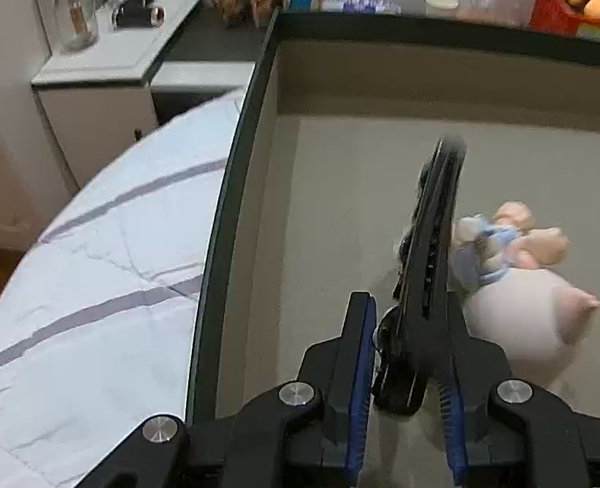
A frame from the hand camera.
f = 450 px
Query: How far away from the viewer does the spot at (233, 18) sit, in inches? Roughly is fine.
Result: 37 inches
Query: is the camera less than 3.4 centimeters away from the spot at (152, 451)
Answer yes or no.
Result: no
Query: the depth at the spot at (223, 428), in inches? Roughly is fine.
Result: 3 inches
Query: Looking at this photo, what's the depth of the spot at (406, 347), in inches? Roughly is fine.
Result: 4 inches
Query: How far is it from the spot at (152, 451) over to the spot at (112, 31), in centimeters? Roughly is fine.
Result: 104 centimeters
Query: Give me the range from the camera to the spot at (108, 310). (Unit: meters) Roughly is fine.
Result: 0.18 meters
